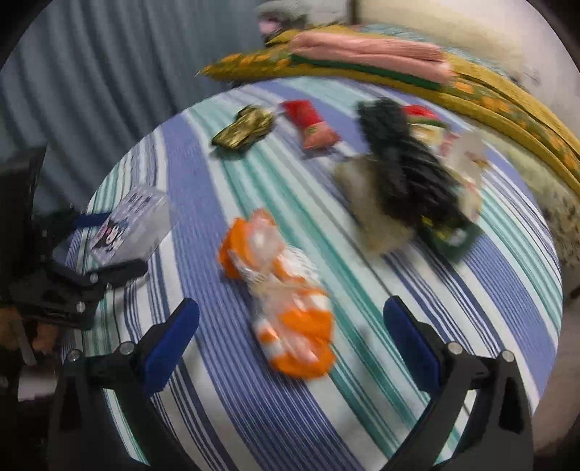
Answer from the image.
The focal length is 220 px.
**What's the 3D distance pixel (341, 69) to pixel (144, 111) in centimeters? Digits only.**
113.5

**Is pixel (272, 387) farther from the camera than pixel (146, 137), or is it the other way around?**
pixel (146, 137)

**Pixel (137, 135) — depth in centimeters? Digits only.**
94.1

**For this image, is the camera closer to pixel (431, 80) or not, when compared with pixel (421, 317)? Reply YES or NO.**
NO

**Could you work out the distance between pixel (421, 317) and pixel (146, 137) in centimeters? Digits only.**
47.3

